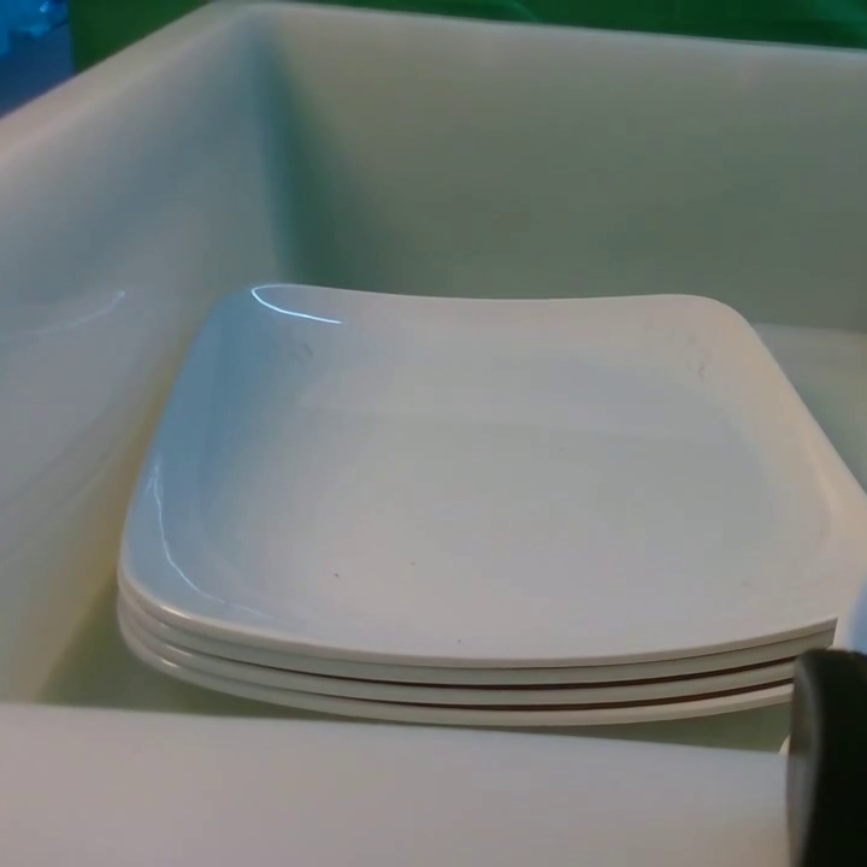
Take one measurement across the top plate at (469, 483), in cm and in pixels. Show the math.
Actual size ~ 23.3 cm
Edges: (144, 469), (860, 489)
Apparent size = sqrt((860 - 144)**2 + (489 - 469)**2) = 716 px
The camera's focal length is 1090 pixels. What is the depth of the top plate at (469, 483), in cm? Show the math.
Depth = focal length * actual size / apparent size = 1090 * 23.3 / 716 = 35.5 cm
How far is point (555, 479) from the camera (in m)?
0.384
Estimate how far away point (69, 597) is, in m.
0.341
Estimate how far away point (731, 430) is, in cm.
41.7
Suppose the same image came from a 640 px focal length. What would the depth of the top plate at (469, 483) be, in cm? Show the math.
Depth = focal length * actual size / apparent size = 640 * 23.3 / 716 = 20.8 cm
